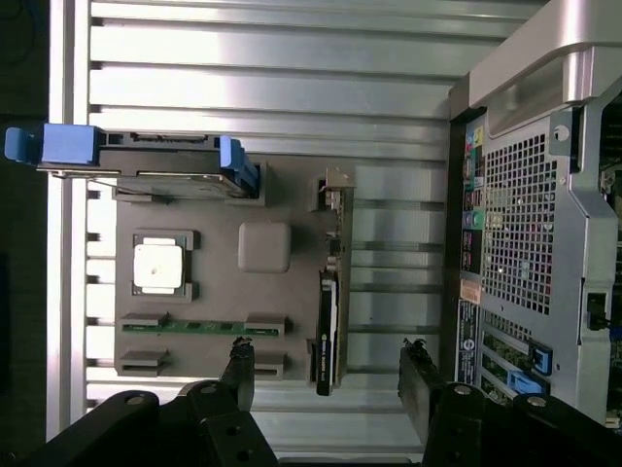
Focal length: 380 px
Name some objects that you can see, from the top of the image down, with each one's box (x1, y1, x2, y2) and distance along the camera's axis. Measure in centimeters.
gray motherboard fixture: [441, 0, 622, 422]; 24.0 cm
gray motherboard fixture: [5, 125, 355, 395]; 35.5 cm
green RAM stick: [122, 319, 279, 337]; 34.2 cm

